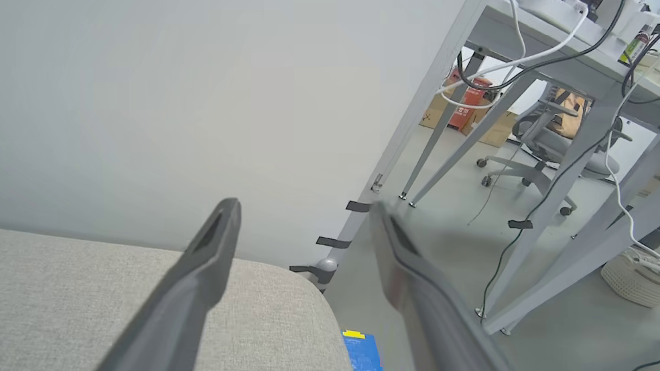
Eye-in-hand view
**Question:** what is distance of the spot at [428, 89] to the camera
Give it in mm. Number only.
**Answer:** 496

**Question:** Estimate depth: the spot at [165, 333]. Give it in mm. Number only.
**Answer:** 62

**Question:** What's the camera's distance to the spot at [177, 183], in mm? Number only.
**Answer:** 503

